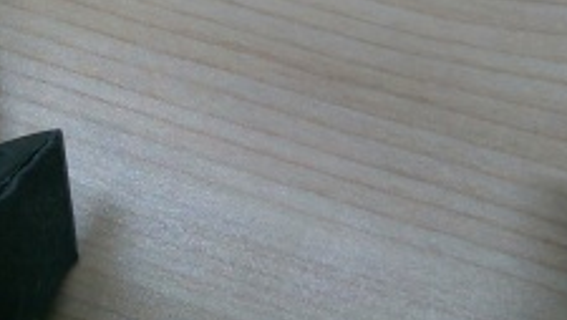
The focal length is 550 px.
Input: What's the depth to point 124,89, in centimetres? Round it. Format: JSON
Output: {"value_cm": 11}
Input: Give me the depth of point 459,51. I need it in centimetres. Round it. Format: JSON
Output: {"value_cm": 11}
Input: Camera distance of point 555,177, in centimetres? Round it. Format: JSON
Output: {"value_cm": 10}
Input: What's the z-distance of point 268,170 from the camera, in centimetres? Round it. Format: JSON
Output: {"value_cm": 10}
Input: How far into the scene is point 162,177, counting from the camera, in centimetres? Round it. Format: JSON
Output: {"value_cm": 10}
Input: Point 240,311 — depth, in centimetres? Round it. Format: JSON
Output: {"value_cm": 9}
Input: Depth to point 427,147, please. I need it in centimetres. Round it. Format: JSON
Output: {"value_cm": 10}
